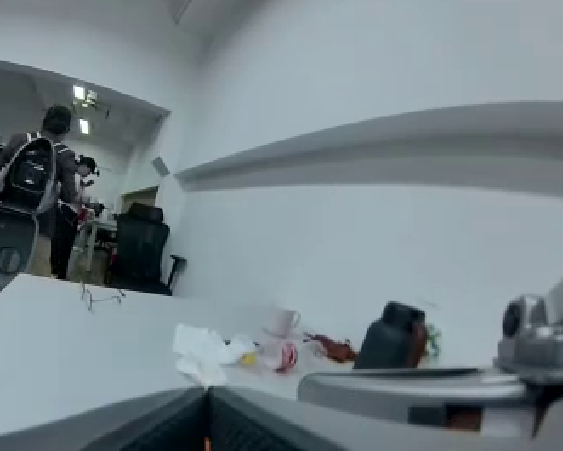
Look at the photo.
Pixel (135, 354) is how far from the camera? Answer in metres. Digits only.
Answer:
0.37
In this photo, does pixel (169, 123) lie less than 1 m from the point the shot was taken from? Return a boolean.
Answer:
false
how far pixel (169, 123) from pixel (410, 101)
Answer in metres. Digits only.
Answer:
2.14
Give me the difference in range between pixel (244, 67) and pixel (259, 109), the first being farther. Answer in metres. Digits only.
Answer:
0.28
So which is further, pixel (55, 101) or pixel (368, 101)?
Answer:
pixel (55, 101)
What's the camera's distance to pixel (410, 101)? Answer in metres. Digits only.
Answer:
0.73
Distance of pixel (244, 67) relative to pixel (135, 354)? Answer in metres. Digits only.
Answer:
1.80
